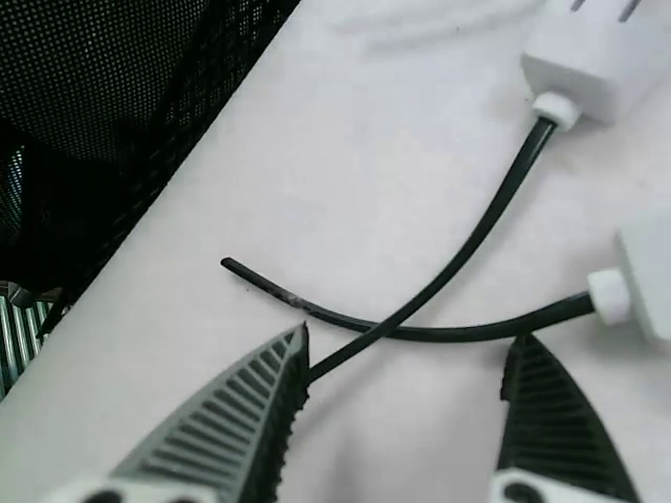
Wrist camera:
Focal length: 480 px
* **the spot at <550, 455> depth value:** 83 millimeters
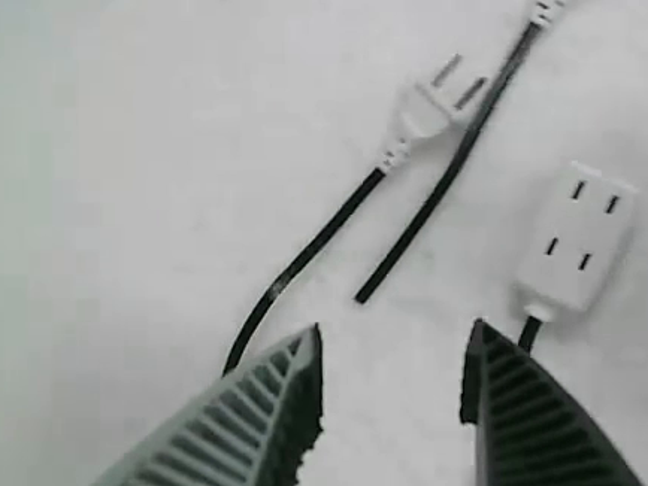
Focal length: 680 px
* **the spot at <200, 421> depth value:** 107 millimeters
